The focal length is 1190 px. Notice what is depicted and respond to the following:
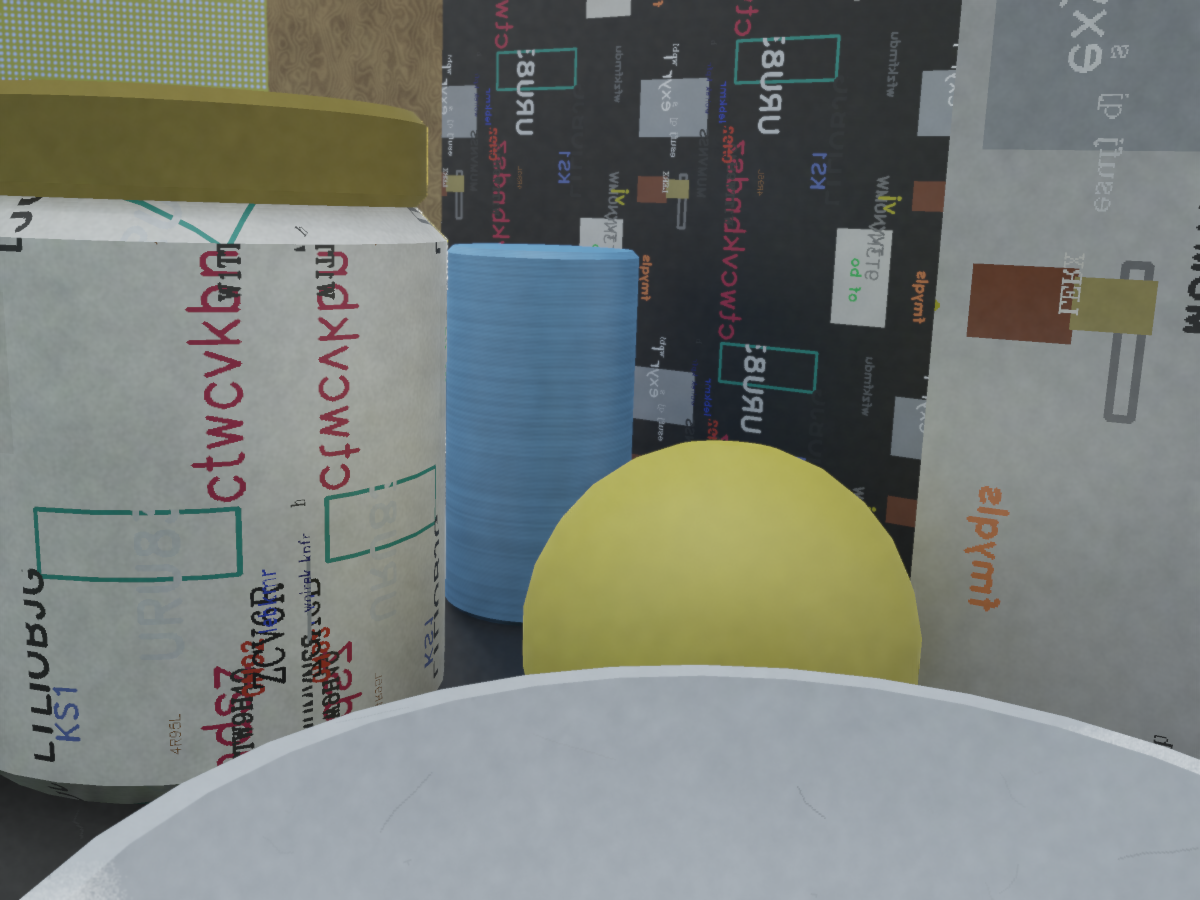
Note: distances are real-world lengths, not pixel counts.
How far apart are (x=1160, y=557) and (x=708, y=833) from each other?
76 mm

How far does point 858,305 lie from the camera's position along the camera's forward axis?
0.880 feet

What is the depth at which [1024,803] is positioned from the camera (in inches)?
4.61

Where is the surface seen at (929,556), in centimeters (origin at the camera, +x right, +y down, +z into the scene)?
(4.7, 1.5, 17.1)

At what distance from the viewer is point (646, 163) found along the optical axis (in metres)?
0.292

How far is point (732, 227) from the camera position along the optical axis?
0.926ft

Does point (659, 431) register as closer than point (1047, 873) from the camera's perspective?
No

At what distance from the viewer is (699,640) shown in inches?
5.64

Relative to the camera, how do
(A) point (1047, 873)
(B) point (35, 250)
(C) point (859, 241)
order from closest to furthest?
(A) point (1047, 873)
(B) point (35, 250)
(C) point (859, 241)

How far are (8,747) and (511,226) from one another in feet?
0.623

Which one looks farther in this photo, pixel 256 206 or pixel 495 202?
pixel 495 202

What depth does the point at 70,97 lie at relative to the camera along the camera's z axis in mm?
152

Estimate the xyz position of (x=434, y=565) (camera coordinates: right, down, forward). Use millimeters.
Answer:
(-27, 19, 197)

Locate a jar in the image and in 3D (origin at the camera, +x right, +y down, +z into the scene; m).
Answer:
[212,426], at (-0.052, -0.003, 0.160)

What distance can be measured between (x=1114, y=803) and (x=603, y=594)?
63 mm

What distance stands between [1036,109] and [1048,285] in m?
0.023

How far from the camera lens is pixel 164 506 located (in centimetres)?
16.0

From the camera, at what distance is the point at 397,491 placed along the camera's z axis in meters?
0.182
